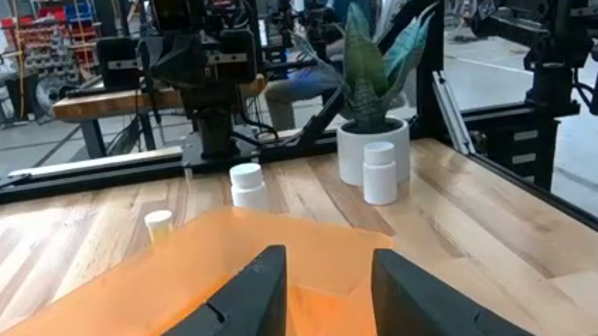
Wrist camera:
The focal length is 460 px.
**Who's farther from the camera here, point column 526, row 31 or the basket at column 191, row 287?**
As for point column 526, row 31 and the basket at column 191, row 287, the farther away is point column 526, row 31.

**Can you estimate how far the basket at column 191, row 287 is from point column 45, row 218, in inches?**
From point column 45, row 218 to the basket at column 191, row 287 it is 13.4in.

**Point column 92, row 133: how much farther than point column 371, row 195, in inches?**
In this image, point column 92, row 133 is behind point column 371, row 195 by roughly 43.4in.

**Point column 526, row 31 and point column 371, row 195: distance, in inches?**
The segment joining point column 526, row 31 and point column 371, row 195 has a length of 17.2in.

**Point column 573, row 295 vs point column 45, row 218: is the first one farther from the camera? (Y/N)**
N

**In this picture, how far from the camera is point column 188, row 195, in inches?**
From the viewpoint of this photo, point column 188, row 195 is 26.3in away.

